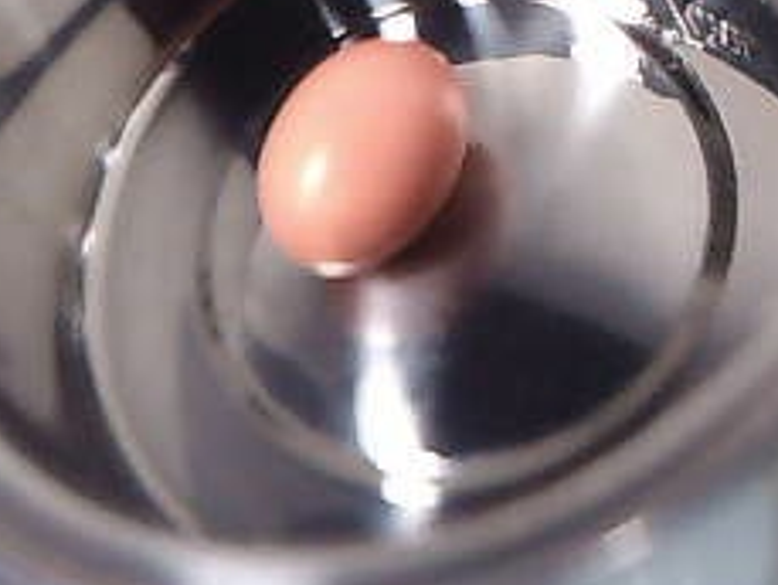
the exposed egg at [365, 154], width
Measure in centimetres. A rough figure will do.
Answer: 4 cm.
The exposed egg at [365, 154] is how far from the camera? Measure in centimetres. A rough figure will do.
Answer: 33 cm.
